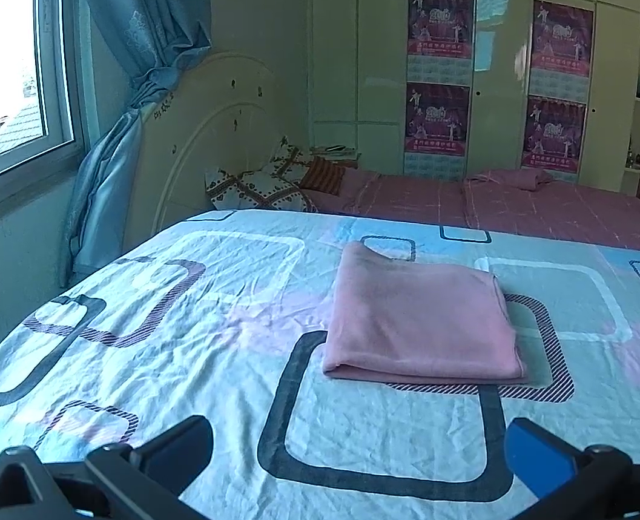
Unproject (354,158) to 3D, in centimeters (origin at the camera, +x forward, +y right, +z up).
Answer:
(273.0, 20.3, 62.9)

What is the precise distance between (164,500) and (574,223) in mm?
1845

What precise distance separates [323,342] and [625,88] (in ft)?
9.086

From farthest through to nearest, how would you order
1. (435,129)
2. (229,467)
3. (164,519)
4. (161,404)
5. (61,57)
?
(435,129), (61,57), (161,404), (229,467), (164,519)

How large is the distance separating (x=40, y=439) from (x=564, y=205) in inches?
78.89

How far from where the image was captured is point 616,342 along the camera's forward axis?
54.5 centimetres

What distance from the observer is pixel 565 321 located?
607 millimetres

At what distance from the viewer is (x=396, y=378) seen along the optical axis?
0.487 meters

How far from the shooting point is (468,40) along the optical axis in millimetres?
2363

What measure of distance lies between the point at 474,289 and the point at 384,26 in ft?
7.685

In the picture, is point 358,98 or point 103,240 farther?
point 358,98

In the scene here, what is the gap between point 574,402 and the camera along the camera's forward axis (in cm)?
44.1

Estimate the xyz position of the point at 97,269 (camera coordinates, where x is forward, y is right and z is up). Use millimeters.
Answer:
(984, -531, -9)

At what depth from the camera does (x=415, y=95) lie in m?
2.590

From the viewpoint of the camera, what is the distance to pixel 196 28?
3.600 ft

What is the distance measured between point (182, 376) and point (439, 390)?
0.971 feet

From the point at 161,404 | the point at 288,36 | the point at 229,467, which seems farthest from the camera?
the point at 288,36

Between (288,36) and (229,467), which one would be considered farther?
(288,36)

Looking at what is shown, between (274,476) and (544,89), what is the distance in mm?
2732

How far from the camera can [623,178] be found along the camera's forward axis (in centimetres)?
261.1

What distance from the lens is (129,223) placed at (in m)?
1.104

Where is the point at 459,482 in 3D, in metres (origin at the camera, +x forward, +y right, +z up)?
(0.354, 0.123, -0.198)

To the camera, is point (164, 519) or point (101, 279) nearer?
point (164, 519)
